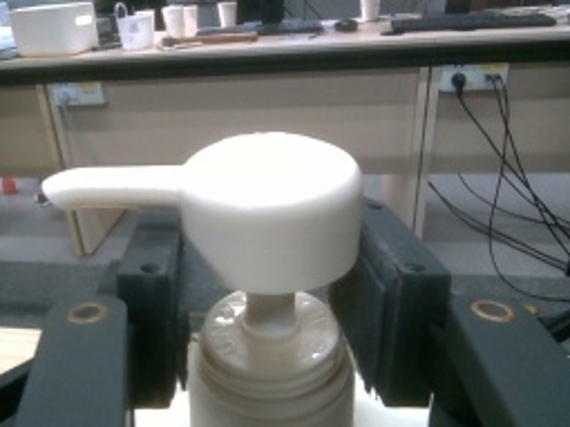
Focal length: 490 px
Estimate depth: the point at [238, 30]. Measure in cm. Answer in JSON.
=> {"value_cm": 172.0}
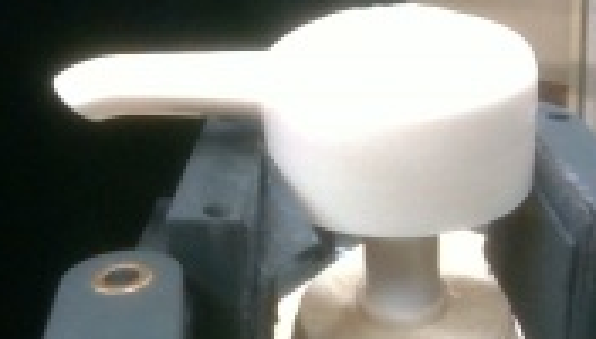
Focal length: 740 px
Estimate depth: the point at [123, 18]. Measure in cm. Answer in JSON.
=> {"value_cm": 129.4}
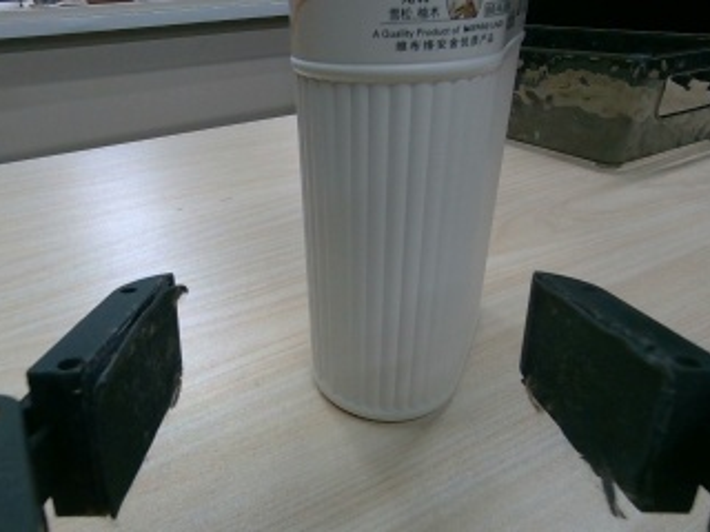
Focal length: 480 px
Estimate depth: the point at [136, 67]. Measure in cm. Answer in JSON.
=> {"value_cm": 140.9}
